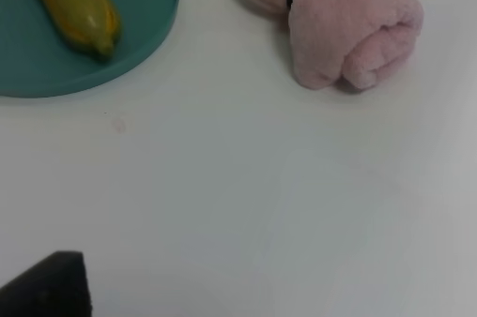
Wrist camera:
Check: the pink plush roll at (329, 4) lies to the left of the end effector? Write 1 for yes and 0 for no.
0
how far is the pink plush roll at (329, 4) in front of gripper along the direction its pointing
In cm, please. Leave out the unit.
33.9
